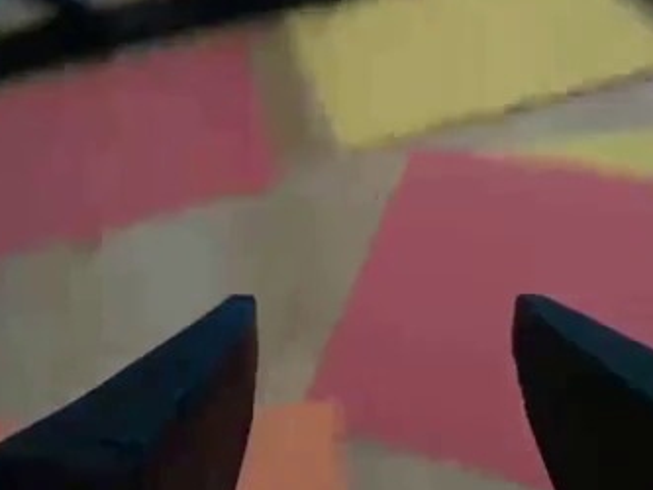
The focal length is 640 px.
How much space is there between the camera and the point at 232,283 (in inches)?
16.01

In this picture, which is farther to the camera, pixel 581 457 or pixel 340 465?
pixel 340 465

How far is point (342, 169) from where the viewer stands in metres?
0.459

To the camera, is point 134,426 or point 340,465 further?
point 340,465

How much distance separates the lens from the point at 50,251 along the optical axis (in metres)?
0.442

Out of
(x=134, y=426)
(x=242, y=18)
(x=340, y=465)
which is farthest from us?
(x=242, y=18)

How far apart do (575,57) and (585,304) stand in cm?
24.0

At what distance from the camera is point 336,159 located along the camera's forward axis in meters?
0.467

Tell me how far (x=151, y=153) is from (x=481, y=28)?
30.0 centimetres

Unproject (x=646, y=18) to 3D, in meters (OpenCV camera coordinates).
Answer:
(0.269, -0.191, 0.530)

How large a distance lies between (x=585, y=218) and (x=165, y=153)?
12.05 inches

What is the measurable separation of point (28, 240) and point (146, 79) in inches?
7.44

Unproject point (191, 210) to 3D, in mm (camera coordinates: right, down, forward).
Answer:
(-95, -25, 450)

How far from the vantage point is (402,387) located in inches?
13.70

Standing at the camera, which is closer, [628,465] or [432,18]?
[628,465]

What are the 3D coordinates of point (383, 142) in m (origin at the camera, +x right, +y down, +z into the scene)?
(0.042, -0.076, 0.472)

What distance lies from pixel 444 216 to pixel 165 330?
0.624ft

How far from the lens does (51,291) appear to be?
0.420 metres

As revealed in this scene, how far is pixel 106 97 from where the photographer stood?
1.811 ft

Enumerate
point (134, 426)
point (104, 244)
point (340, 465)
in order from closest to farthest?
point (134, 426), point (340, 465), point (104, 244)

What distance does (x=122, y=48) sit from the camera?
1.976 feet

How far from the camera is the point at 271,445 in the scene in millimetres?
336

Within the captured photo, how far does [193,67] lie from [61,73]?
13.0 cm
